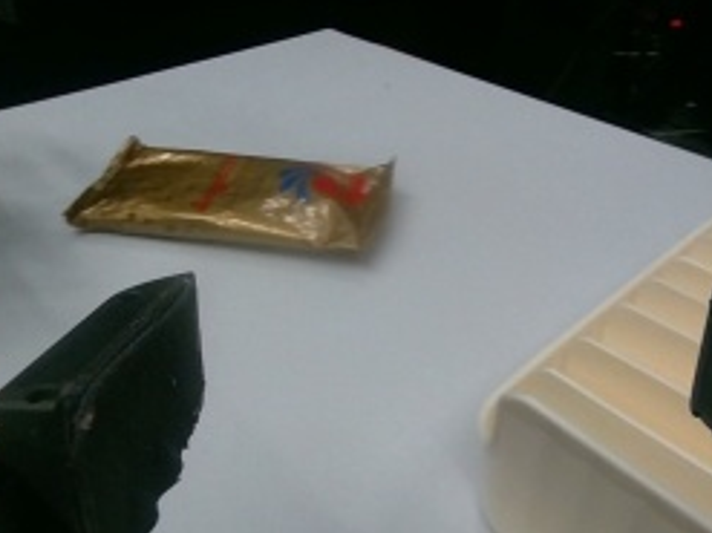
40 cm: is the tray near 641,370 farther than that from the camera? Nope
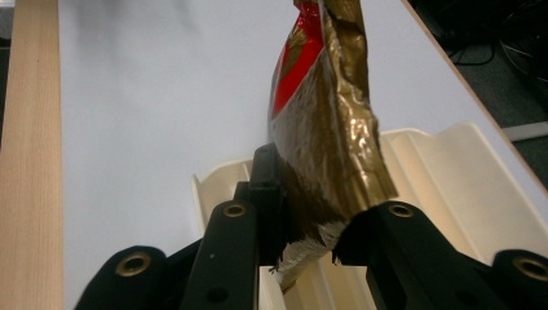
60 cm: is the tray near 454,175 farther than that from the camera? Nope
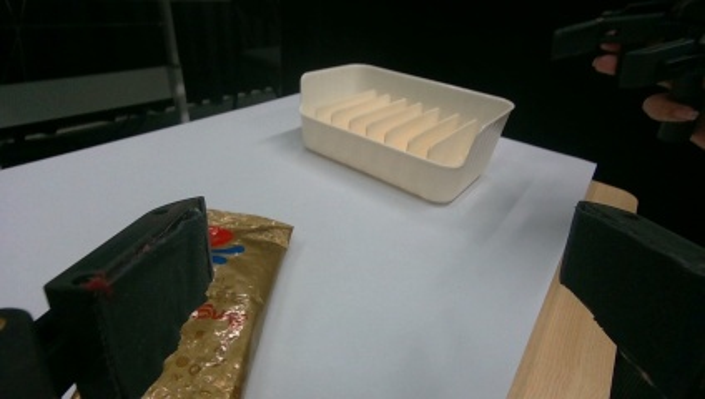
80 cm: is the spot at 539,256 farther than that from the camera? Nope
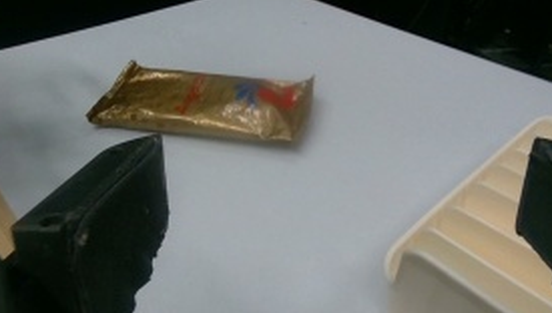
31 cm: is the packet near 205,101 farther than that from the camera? Yep
